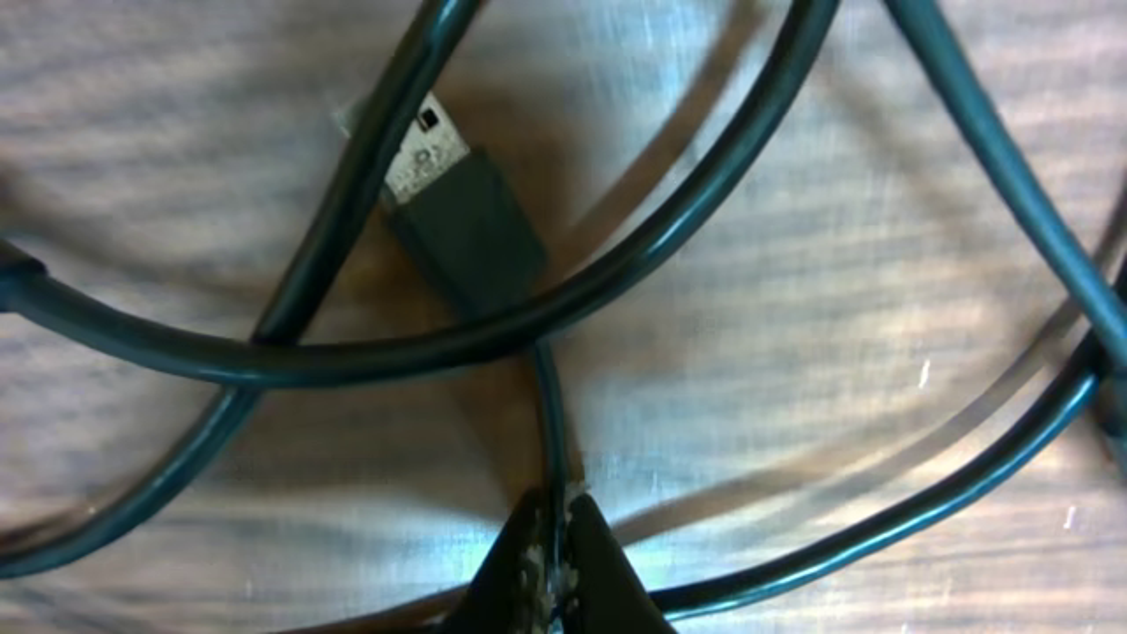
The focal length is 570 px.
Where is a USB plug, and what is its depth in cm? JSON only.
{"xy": [451, 185], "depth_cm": 7.5}
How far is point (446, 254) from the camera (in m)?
0.077
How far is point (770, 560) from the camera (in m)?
0.102
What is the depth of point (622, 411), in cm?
9.1
